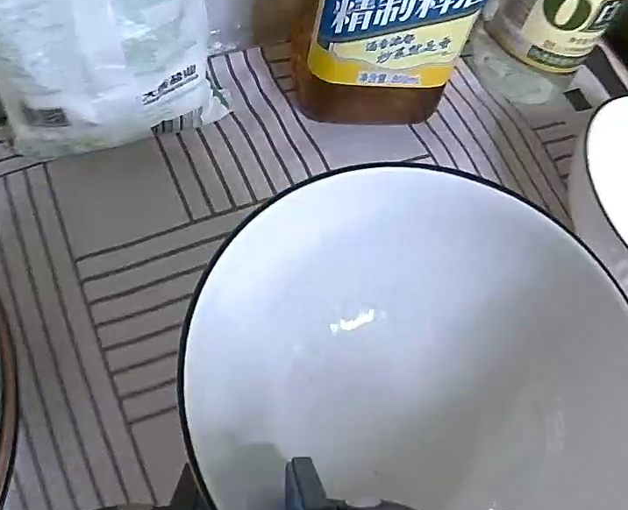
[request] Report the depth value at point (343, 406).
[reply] About 0.174 m.
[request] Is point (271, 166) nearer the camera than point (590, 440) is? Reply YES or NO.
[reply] NO.
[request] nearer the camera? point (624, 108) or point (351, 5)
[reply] I'd say point (351, 5).
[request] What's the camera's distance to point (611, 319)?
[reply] Around 0.157 m.
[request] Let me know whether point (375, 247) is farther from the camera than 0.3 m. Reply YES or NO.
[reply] NO.
